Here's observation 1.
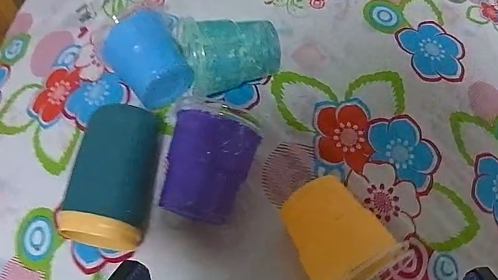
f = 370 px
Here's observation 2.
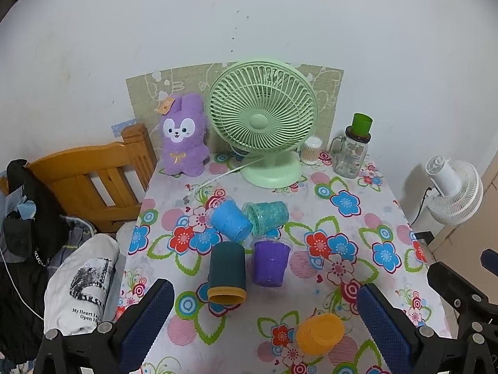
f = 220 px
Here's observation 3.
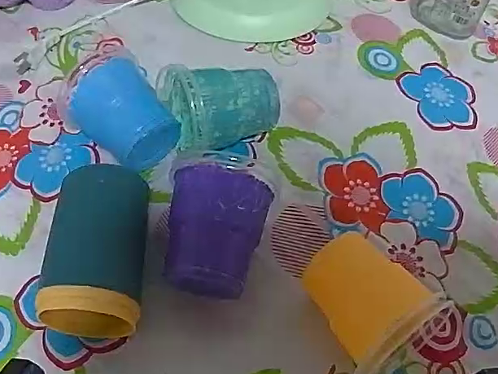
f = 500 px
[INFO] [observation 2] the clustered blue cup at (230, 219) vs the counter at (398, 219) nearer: clustered blue cup
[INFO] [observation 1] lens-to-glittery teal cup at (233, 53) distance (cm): 29.4
